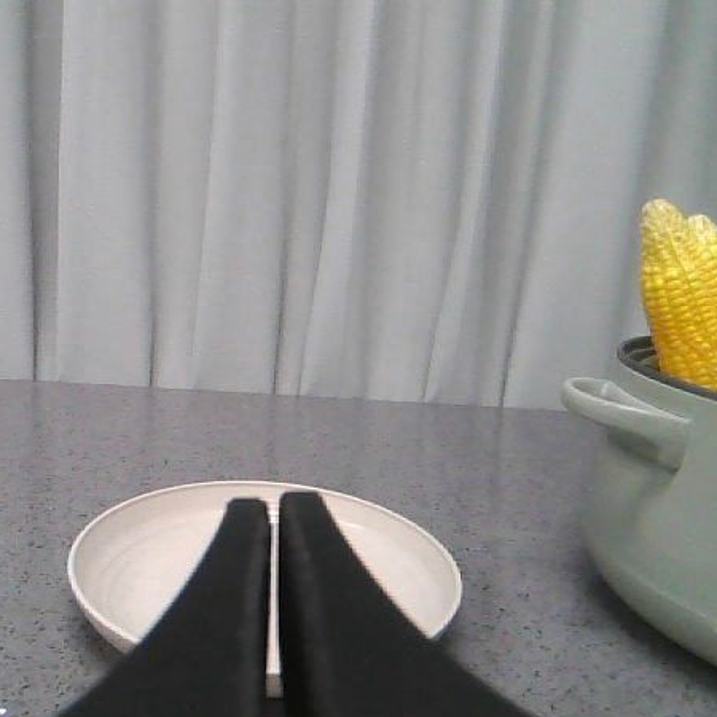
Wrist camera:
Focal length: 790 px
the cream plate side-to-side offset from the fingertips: left 68 mm
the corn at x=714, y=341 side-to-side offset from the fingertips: right 217 mm
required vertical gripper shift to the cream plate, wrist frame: down 189 mm
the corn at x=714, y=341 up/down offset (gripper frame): down 65 mm
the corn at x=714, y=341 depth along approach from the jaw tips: 250 mm
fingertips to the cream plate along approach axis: 254 mm
